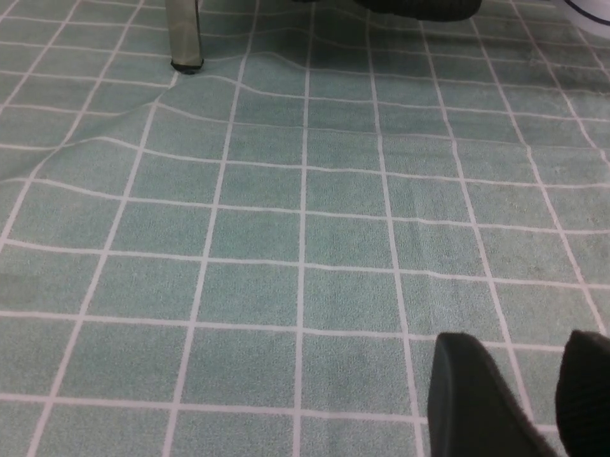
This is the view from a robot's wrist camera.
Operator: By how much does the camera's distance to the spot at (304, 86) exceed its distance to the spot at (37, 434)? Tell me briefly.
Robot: About 20.1 centimeters.
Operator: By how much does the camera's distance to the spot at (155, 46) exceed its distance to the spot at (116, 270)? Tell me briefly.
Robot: About 16.1 centimeters.
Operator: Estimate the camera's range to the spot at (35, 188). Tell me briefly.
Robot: Looks like 32.9 centimeters.
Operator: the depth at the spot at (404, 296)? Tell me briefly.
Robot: 30.2 centimeters, roughly.
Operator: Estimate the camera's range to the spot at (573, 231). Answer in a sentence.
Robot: It's 34.1 centimeters away.
